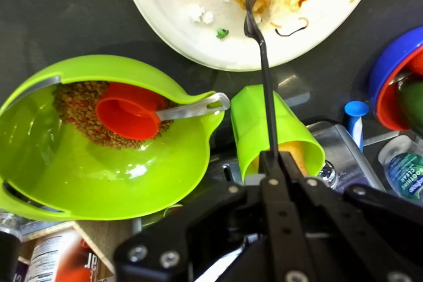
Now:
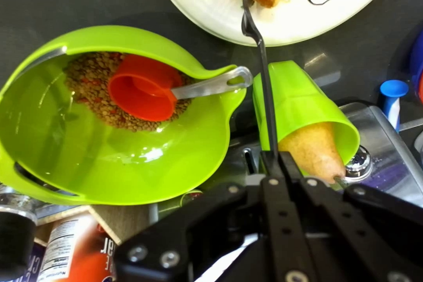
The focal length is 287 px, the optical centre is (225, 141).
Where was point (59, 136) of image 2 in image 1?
[47, 155]
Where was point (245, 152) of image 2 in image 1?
[224, 167]
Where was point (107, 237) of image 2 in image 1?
[90, 253]
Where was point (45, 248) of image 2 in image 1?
[27, 265]
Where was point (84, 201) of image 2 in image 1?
[69, 216]
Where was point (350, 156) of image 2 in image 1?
[317, 171]
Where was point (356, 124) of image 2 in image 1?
[322, 141]
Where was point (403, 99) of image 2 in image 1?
[366, 118]
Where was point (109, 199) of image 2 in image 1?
[94, 214]
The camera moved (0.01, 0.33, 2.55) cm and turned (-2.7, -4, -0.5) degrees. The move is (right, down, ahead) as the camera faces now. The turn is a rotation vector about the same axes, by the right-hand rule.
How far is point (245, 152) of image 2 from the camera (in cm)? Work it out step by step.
Same point in image 1: (224, 167)
Lens distortion: small
Without the rotation = (224, 167) rotated by (2.7, 4, 0.5) degrees = (244, 154)
Disparity in y = 154 - 152 = 2 px, too small to triangulate
Depth by eye ≈ 34.1 cm
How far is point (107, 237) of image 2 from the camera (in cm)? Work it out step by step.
Same point in image 1: (90, 253)
Lens distortion: small
Without the rotation = (90, 253) rotated by (2.7, 4, 0.5) degrees = (115, 234)
Disparity in x = 115 - 107 = 8 px, too small to triangulate
Depth by eye ≈ 33.8 cm
